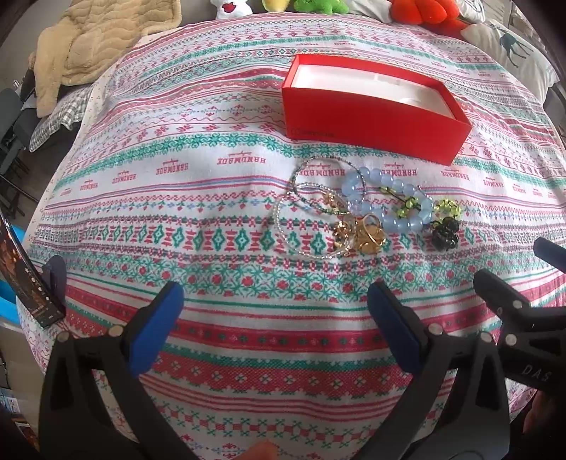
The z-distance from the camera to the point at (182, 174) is 18.2 centimetres.
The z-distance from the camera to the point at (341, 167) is 17.6 centimetres.
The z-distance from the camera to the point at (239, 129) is 19.0 centimetres.
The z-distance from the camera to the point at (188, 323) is 12.4 centimetres.
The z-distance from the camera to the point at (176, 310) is 9.6 centimetres.
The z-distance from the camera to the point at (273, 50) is 26.3 centimetres.
